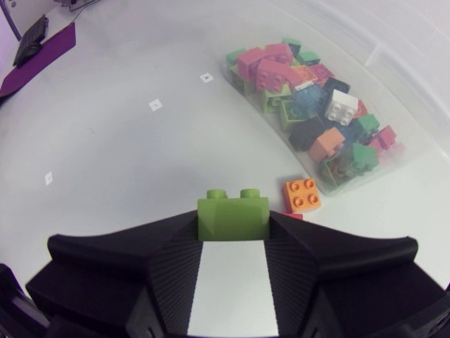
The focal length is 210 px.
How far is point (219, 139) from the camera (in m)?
0.250
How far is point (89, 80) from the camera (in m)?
0.305
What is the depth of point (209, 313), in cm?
16.6
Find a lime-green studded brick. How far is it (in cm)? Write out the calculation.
Position in the image: (232, 213)
Edges: (197, 215), (269, 215)
Span in pixels = 269 − 197 = 72 px
Real span ≈ 3.2 cm
Distance from the camera = focal length × real span / span in pixels = 210 × 3.2 / 72 = 9.3 cm
